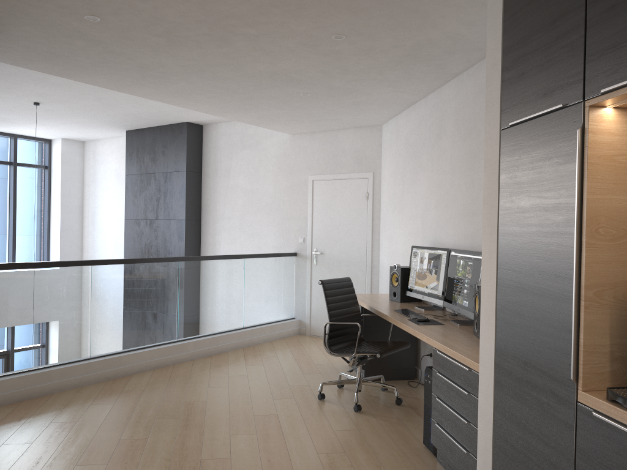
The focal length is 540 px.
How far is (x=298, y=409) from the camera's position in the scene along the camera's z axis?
14.0 ft

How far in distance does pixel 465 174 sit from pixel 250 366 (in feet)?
9.46

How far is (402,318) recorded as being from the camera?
13.6 ft

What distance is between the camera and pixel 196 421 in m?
3.95

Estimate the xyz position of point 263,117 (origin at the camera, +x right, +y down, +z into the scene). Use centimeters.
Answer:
(-58, -136, 626)

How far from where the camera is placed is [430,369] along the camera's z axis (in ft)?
11.5

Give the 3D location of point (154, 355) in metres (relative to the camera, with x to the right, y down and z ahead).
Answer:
(-1.57, 1.19, 5.38)

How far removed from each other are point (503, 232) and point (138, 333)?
3.95 meters

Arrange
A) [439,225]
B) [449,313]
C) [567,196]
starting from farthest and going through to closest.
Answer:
[439,225], [449,313], [567,196]

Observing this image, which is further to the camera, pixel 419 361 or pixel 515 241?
pixel 419 361

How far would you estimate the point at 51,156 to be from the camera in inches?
400

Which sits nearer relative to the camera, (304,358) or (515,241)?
(515,241)

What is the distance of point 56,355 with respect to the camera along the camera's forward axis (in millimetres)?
4651

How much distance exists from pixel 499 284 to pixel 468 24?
1.74 m

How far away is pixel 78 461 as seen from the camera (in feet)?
10.6

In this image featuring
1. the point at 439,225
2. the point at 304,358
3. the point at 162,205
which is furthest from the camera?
the point at 162,205

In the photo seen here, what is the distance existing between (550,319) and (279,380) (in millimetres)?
3319

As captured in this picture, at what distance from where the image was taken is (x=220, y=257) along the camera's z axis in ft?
20.3

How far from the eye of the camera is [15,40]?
12.5 feet

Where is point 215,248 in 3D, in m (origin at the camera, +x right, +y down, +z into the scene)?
(-1.49, 0.21, 8.25)

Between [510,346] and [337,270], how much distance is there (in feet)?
15.0

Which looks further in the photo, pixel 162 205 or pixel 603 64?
pixel 162 205

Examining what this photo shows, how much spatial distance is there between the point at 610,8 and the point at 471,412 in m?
1.95
